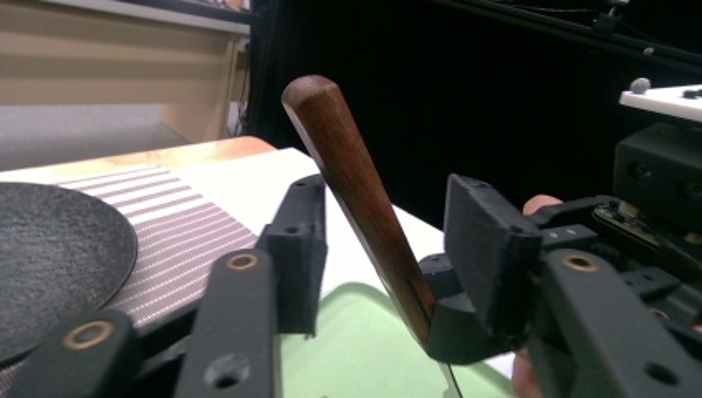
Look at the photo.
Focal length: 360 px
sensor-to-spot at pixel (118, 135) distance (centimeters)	197.0
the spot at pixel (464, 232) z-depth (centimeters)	10.1
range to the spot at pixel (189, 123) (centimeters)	209.7
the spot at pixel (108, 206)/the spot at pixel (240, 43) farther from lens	spot at pixel (240, 43)
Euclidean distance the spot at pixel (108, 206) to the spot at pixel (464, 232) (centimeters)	35.6
